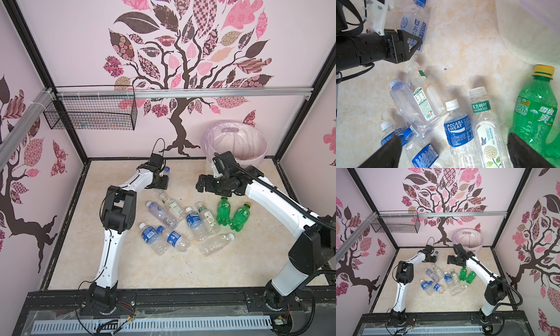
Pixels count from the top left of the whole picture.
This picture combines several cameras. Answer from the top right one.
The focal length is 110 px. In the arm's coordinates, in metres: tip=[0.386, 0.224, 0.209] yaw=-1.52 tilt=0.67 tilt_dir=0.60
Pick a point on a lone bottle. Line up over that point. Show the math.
Lone bottle: pixel (414, 18)
Going straight down, the gripper lands at: (479, 108)
Offset right in the picture ≈ -0.168 m
Offset up in the picture ≈ 0.218 m
Picture right, in the arm's axes = (cos(yaw), sin(yaw)) = (cos(-1.52), sin(-1.52)) = (0.051, -0.999)
Picture up, in the arm's axes = (-sin(yaw), cos(yaw)) = (0.999, 0.051)
Move = offset right × picture right + offset up × picture up = -0.168 × (0.051, -0.999) + 0.218 × (0.999, 0.051) = (0.209, 0.179) m
Target = tip + move = (0.386, 0.224) + (0.209, 0.179) = (0.595, 0.403) m
Length of the move = √(0.209² + 0.179²) = 0.275 m
Lined up to begin with (within 0.02 m)? 0.275 ≥ 0.02, so no
